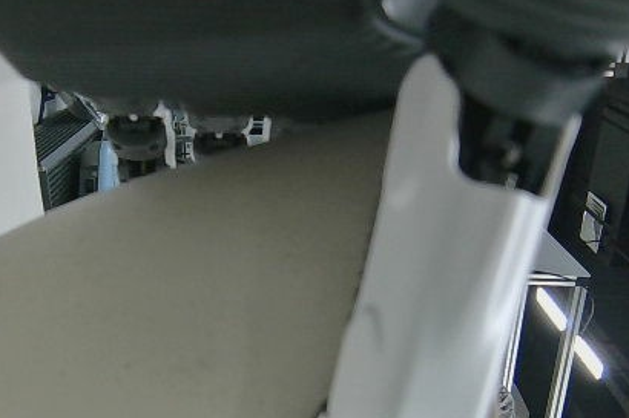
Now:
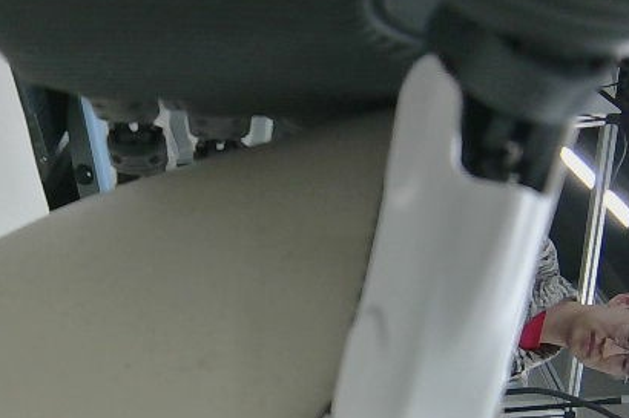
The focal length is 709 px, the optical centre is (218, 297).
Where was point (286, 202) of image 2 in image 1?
moved
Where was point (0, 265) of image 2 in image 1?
moved
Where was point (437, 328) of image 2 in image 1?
moved
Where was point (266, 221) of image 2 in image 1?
moved
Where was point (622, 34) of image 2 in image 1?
on the gripper
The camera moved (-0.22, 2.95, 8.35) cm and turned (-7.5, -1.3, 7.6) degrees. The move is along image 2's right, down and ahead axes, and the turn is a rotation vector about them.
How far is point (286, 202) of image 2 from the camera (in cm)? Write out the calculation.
Same point in image 1: it moved, so can't triangulate
Estimated depth ≈ 11.3 cm
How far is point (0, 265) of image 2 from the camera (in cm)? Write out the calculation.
Same point in image 1: it moved, so can't triangulate
Estimated depth ≈ 13.7 cm
